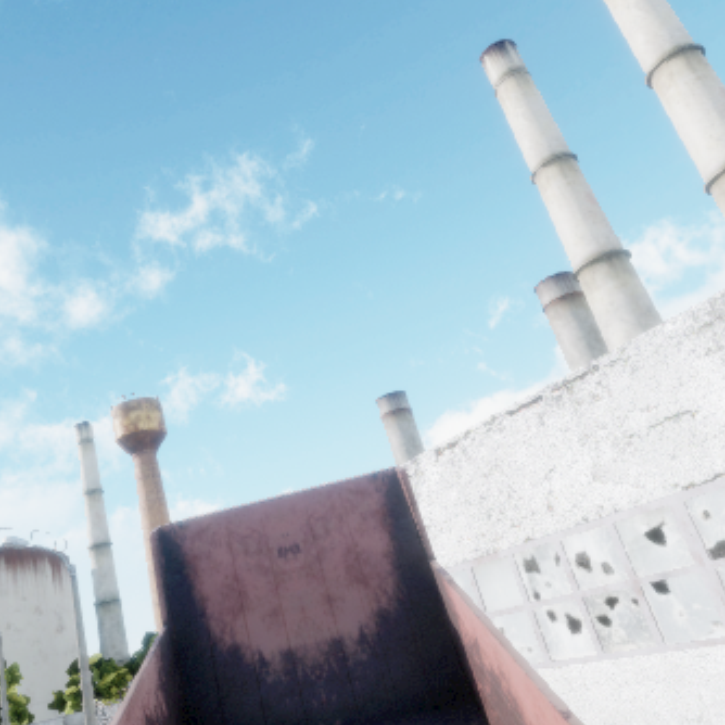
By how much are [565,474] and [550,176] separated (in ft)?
88.9

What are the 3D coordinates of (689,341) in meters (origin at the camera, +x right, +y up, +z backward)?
(5.44, 0.31, -13.19)

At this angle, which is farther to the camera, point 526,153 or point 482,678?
point 526,153

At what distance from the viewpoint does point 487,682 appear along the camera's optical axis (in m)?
6.21

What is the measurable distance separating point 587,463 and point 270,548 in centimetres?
848

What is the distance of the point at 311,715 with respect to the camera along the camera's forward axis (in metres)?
7.31

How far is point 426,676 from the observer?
7.52 metres

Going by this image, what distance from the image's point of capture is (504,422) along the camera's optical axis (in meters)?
16.2

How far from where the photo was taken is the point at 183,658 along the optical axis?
24.6ft

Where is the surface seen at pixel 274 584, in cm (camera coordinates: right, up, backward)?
(-107, -259, -789)

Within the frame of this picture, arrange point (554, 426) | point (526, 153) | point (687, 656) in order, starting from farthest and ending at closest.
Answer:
1. point (526, 153)
2. point (554, 426)
3. point (687, 656)

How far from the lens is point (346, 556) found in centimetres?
805

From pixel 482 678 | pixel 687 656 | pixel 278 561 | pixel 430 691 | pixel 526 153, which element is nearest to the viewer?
pixel 482 678

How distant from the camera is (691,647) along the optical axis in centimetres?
1311

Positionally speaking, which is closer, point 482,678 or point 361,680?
point 482,678

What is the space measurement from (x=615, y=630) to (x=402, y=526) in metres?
18.5

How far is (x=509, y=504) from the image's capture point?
16066 mm

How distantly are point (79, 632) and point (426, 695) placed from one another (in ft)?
67.5

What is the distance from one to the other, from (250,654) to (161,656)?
113cm

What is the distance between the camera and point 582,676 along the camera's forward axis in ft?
48.0

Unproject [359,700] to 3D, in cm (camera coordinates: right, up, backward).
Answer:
(-10, -360, -739)

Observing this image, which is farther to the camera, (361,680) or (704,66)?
(704,66)

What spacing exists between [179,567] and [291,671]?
5.73 feet
